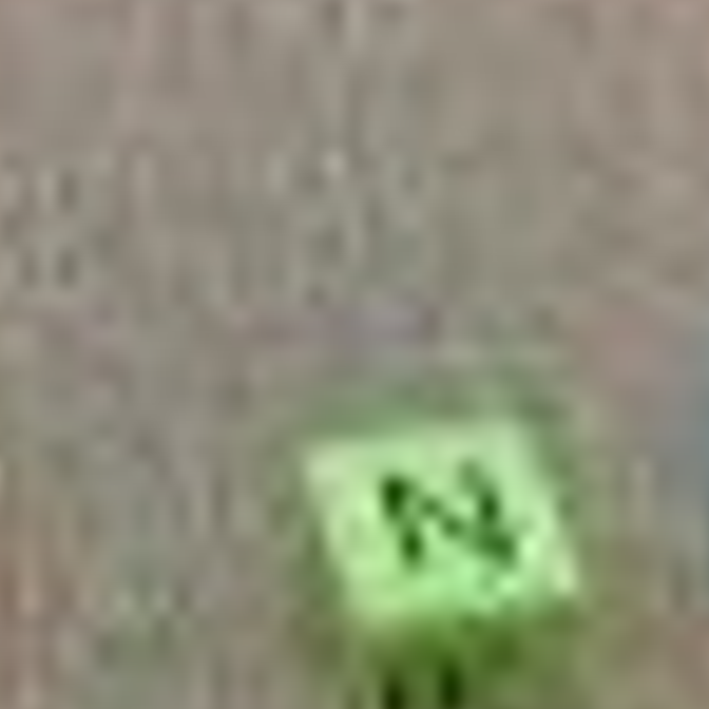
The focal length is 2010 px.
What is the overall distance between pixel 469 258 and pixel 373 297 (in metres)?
0.022

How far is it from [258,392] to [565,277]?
0.066 metres

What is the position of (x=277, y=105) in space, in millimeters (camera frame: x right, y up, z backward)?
(-16, 51, -415)

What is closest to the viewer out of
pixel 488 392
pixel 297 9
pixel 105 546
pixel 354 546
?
pixel 354 546

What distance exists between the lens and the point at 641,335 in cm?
37.4

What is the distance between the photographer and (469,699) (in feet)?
0.971

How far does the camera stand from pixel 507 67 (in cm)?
42.9

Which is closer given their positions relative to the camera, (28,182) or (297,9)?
(28,182)

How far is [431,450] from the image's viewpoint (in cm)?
30.2

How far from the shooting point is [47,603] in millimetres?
320

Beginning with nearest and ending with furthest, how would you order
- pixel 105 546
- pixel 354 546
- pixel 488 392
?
pixel 354 546, pixel 105 546, pixel 488 392

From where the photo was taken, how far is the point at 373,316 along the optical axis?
14.67 inches

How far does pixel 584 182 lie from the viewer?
0.404m

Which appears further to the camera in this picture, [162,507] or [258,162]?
[258,162]

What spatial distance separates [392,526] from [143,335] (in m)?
0.091

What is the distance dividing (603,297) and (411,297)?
0.119 feet

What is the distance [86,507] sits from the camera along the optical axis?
334mm

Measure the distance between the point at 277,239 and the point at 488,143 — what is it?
5.2 centimetres

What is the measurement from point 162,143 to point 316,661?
0.135 metres

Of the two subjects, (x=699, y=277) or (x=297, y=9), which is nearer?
(x=699, y=277)

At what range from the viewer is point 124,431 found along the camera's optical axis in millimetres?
348

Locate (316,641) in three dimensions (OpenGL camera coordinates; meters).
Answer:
(-0.006, -0.044, -0.306)

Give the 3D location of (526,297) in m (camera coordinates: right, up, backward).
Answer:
(0.032, 0.011, -0.379)
